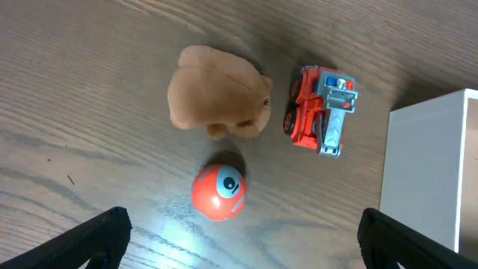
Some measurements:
To be in line with the brown plush toy seen at (219, 89), the fingertips should slide 18 millimetres to the left.
Measured sideways from the fingers, the position of the red toy truck seen at (323, 96) is 81 millimetres to the right.
The TCP, moving up or down in the tool frame to center on the brown plush toy seen at (219, 89), needs to go 14 millimetres up.
Horizontally, the orange ball seen at (218, 193) is offset from the gripper to the left.
